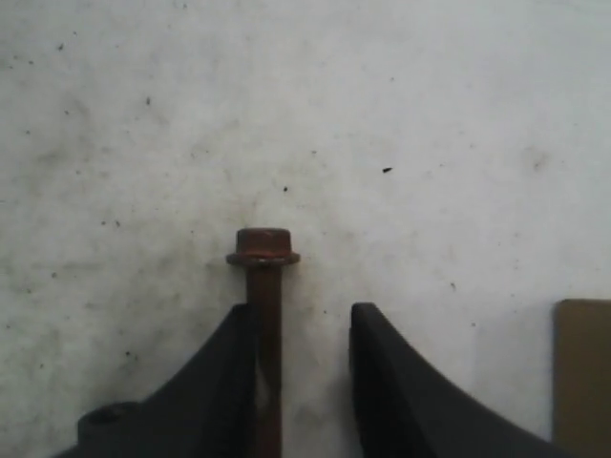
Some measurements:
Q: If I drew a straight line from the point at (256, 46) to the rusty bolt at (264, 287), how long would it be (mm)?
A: 72
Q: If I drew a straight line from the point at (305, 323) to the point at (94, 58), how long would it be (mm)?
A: 97
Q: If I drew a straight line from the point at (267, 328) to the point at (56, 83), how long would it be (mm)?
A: 89
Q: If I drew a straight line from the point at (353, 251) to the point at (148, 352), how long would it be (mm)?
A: 66
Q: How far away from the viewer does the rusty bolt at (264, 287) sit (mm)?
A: 127
